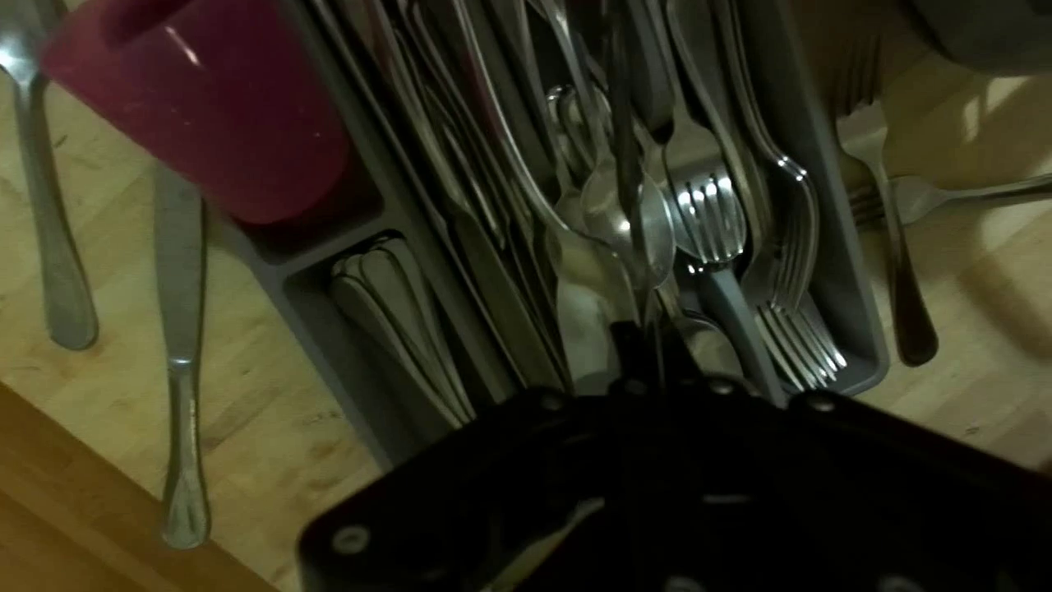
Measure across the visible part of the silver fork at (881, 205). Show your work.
True size ≈ 18.2 cm
Edges: (851, 52), (913, 365)
Size in pixels = √((913 − 851)² + (365 − 52)²) = 319 px
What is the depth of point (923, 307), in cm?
34.4
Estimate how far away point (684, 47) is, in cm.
27.2
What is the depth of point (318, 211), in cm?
24.6
